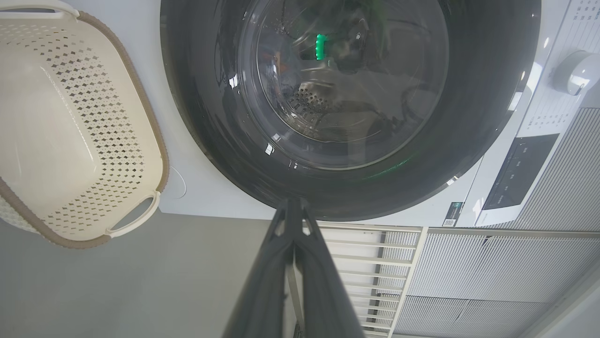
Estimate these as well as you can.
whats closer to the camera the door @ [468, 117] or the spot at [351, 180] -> door @ [468, 117]
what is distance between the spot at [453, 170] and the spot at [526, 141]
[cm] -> 12.7
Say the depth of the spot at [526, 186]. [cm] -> 38.0
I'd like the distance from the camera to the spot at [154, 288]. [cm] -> 55.4
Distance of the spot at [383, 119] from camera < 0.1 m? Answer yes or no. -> no
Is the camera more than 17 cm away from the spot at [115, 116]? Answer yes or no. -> yes
